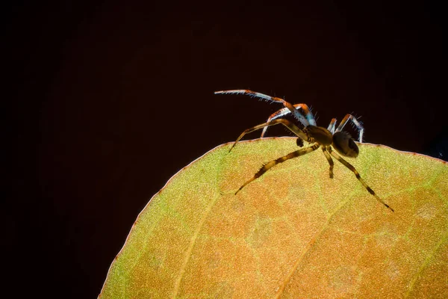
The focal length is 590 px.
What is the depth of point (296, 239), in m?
0.036
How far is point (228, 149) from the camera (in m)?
0.037
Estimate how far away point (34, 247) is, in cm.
6.4
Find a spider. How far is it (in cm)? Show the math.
Pixel: (308, 136)
Edges: (214, 93), (392, 209)
Size in pixels = √((392 − 214)² + (209 − 93)²) = 212 px
Real size ≈ 1.9 cm
Distance = focal length × real size ÷ size in pixels = 590 × 1.9 ÷ 212 = 5.3 cm
